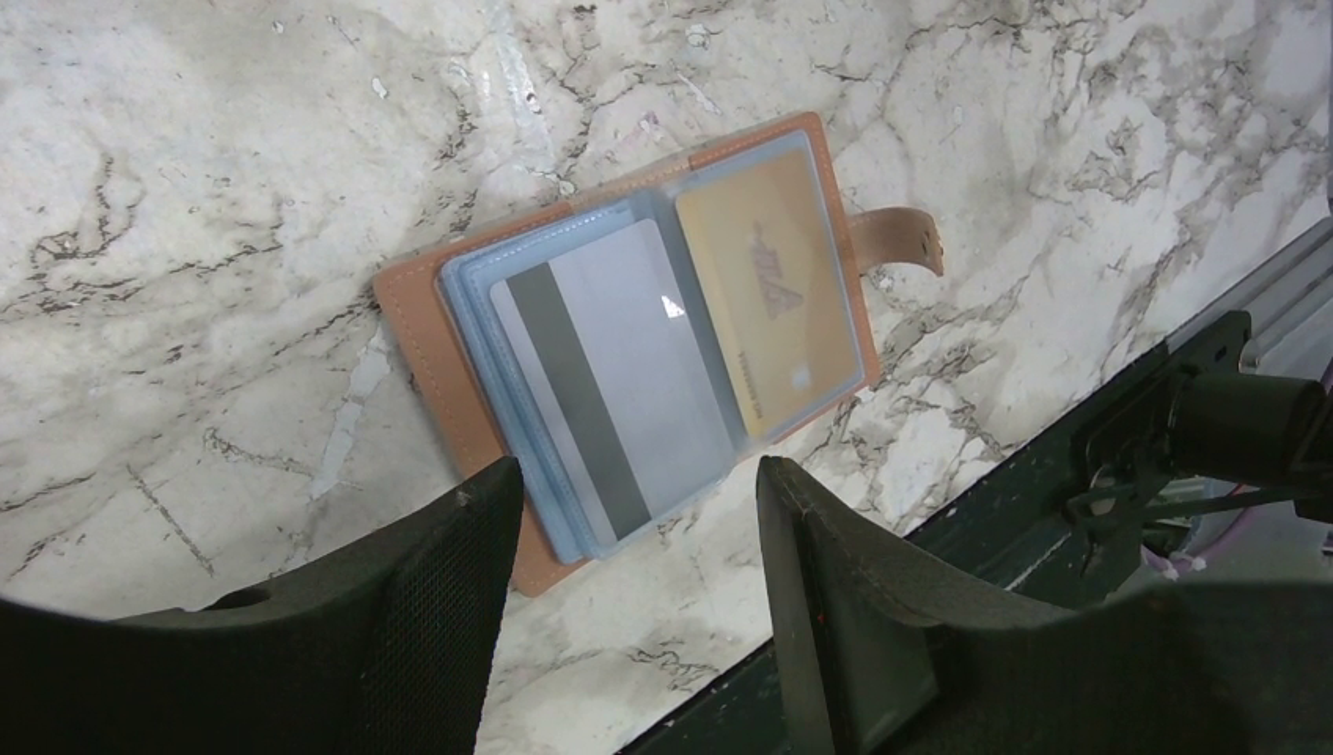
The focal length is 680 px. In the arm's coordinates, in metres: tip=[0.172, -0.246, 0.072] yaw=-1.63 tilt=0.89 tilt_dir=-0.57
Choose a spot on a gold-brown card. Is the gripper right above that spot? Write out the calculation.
Gold-brown card: at (752, 216)
Spot straight below the gripper: (552, 432)
Offset right in the picture ≈ 0.070 m
Offset up in the picture ≈ 0.064 m
Picture right, in the arm's axes = (cos(yaw), sin(yaw)) = (cos(-1.63), sin(-1.63)) = (-0.059, -0.998)
Picture up, in the arm's axes = (-sin(yaw), cos(yaw)) = (0.998, -0.059)
Move = offset right × picture right + offset up × picture up = 0.070 × (-0.059, -0.998) + 0.064 × (0.998, -0.059) = (0.060, -0.074) m
Goal = tip + move = (0.172, -0.246) + (0.060, -0.074) = (0.232, -0.320) m
Length of the move = √(0.060² + (-0.074)²) = 0.095 m
Lined up (within 0.02 m)? 0.095 ≥ 0.02, so no
